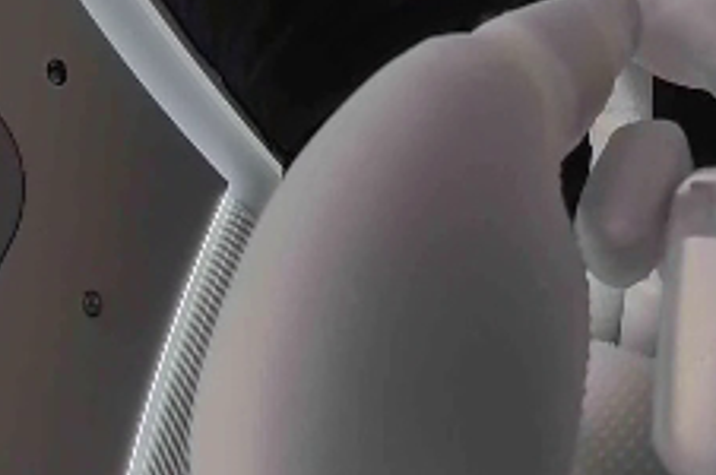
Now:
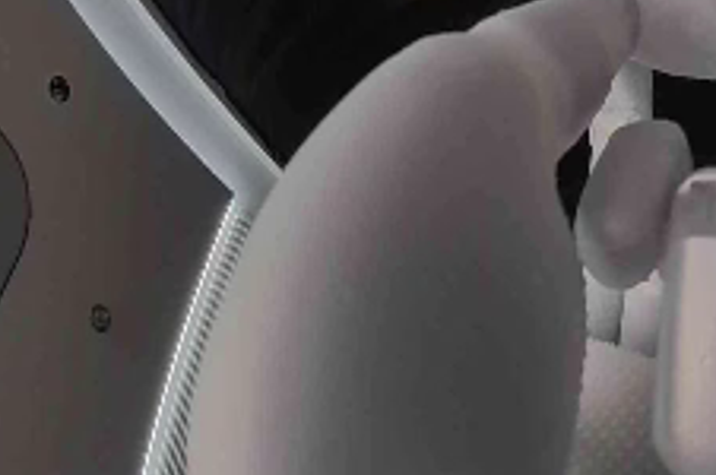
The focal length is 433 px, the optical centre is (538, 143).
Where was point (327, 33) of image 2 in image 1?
[327, 26]
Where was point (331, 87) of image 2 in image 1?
[329, 80]
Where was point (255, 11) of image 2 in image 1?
[254, 1]
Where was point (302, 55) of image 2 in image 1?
[301, 47]
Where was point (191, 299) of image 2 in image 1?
[184, 287]
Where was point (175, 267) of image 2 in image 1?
[169, 255]
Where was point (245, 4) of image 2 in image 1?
out of view
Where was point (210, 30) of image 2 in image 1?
[210, 18]
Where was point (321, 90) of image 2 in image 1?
[319, 83]
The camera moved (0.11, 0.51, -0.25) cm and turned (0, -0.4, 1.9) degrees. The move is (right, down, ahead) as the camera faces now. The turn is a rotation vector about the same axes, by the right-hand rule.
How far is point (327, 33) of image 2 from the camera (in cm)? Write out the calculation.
In image 1: (327, 26)
Lens distortion: too large to triangulate
Estimated depth ≈ 119.5 cm
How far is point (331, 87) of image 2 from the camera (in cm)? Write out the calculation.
In image 1: (329, 80)
Lens distortion: too large to triangulate
Estimated depth ≈ 130.2 cm
